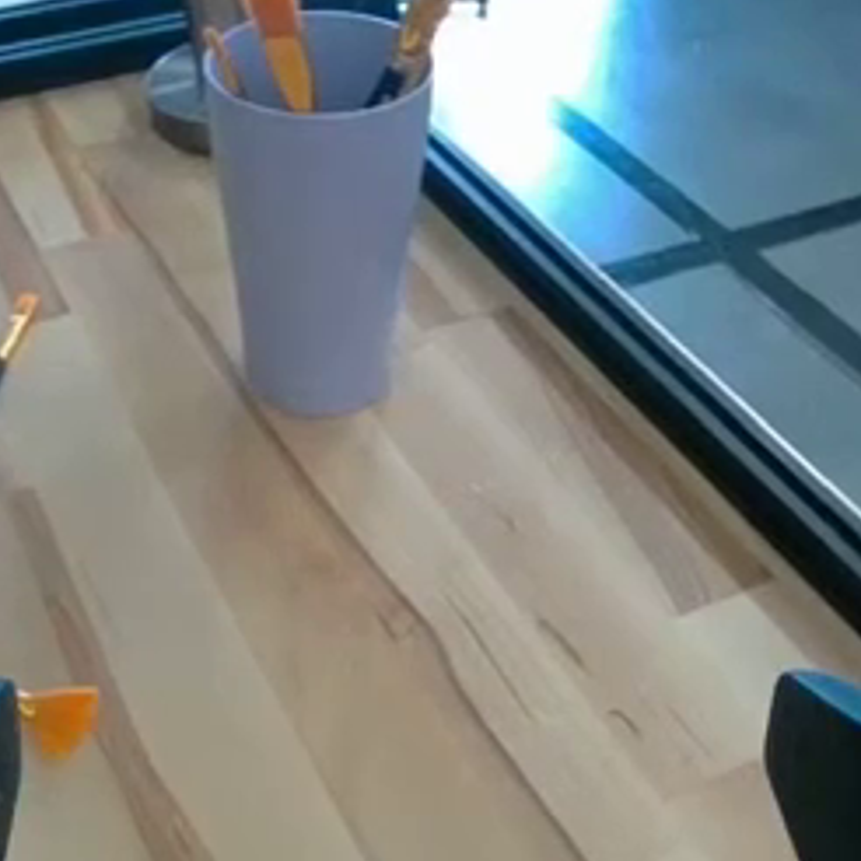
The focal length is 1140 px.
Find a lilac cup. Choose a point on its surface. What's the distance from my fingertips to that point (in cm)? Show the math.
Where the fingertips would meet: pixel (426, 733), depth ≈ 10.9 cm
Lilac cup: pixel (320, 215), depth ≈ 37.6 cm
Ahead = object depth − fingertip depth = 37.6 − 10.9 = 26.7 cm
Right of the fingertips ≈ -0.9 cm
Down from the fingertips ≈ -12.6 cm
Distance = √(ahead² + right² + down²) = √(26.7² + (-0.9)² + (-12.6)²) = 29.5 cm
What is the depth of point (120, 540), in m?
0.403
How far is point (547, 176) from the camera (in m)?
2.191
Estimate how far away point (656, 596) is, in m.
0.385
